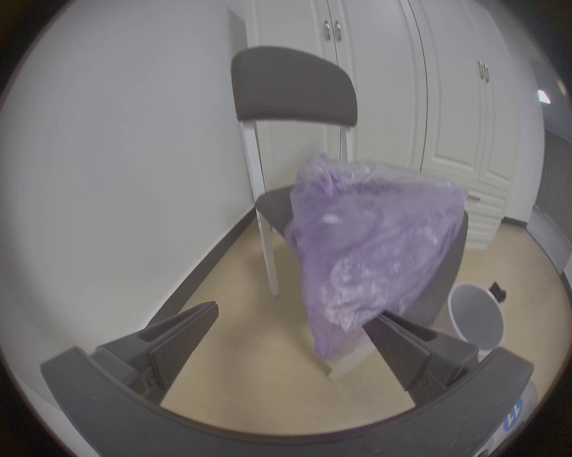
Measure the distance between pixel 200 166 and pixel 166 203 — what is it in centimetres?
24.5

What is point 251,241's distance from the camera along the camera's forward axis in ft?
3.120

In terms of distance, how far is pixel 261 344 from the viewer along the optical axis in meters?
0.440

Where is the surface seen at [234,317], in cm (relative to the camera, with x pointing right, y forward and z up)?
(-19.8, 53.0, -34.1)

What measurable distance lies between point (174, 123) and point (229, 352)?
875mm

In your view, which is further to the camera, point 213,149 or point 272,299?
point 213,149

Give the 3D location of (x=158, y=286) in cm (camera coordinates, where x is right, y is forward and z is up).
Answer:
(-48.6, 46.6, -22.0)

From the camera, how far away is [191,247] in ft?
2.069

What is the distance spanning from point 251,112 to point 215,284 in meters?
0.700

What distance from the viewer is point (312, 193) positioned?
21.2cm

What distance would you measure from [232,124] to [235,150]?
0.170 metres

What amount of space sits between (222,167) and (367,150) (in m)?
0.738

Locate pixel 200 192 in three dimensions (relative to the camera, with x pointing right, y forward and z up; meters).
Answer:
(-0.399, 0.657, 0.174)

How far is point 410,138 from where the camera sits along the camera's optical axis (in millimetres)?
503

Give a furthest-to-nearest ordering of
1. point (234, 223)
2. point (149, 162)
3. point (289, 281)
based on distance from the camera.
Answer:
point (234, 223)
point (289, 281)
point (149, 162)

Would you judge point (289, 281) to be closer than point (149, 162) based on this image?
No

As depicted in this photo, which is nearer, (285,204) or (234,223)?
(285,204)

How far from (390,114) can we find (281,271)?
2.858 ft

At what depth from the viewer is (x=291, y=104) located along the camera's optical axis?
295 millimetres

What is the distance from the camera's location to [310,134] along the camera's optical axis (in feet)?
2.076

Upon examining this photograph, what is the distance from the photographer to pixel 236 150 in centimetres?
88.4

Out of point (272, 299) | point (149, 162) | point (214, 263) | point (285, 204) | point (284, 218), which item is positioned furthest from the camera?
point (214, 263)

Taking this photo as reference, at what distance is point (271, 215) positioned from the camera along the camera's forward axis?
0.279 meters
